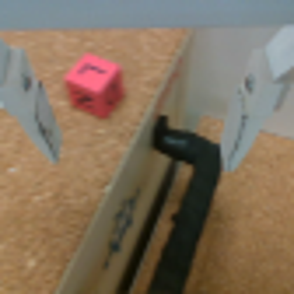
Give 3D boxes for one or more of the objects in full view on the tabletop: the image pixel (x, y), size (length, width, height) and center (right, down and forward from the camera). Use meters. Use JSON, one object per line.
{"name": "pink cube", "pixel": [96, 85], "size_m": [0.037, 0.035, 0.037], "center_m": [-0.043, -0.050, 0.315]}

